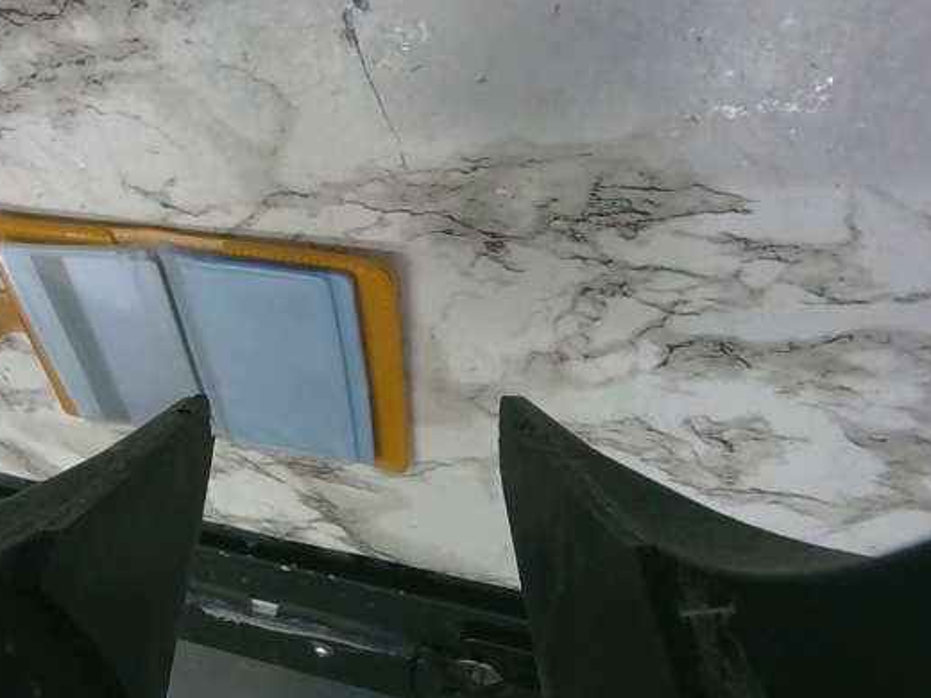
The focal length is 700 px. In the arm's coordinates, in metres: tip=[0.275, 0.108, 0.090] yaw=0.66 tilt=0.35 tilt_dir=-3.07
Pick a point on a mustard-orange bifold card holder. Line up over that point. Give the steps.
Mustard-orange bifold card holder: pixel (142, 317)
Going straight down, the gripper lands at: (437, 223)
Offset right in the image ≈ -0.108 m
Offset up in the image ≈ -0.051 m
Image right, in the arm's axes = (cos(yaw), sin(yaw)) = (cos(0.66), sin(0.66)) = (0.790, 0.613)
Image up, in the arm's axes = (-sin(yaw), cos(yaw)) = (-0.613, 0.790)
Move = offset right * image right + offset up * image up = -0.108 * (0.790, 0.613) + (-0.051) * (-0.613, 0.790) = (-0.054, -0.106) m
Target = tip + move = (0.275, 0.108) + (-0.054, -0.106) = (0.221, 0.002) m
Length of the move = sqrt((-0.054)^2 + (-0.106)^2) = 0.119 m
Lined up before the move (within 0.02 m)? 0.119 >= 0.02, so no
